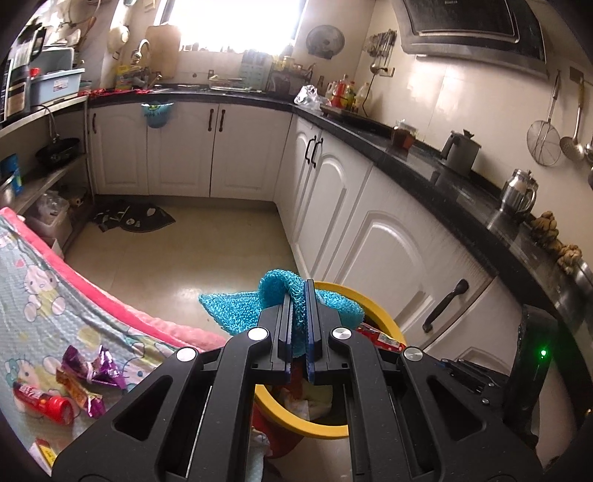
- Tell me the distance between the camera and the dark mat at x=133, y=219. Answer in mm.
- The depth is 1114 millimetres.
- Between the blue knitted cloth at x=241, y=308 and the surface at x=204, y=100, which is at greater depth?
- The surface at x=204, y=100, by depth.
- What's the 3D distance the blue knitted cloth at x=241, y=308 to the dark mat at x=133, y=219, in mm?
- Best guess: 1363 millimetres.
- How much extra depth does the surface at x=146, y=263 have over the surface at x=424, y=408, in mm?
- Roughly 894 millimetres.
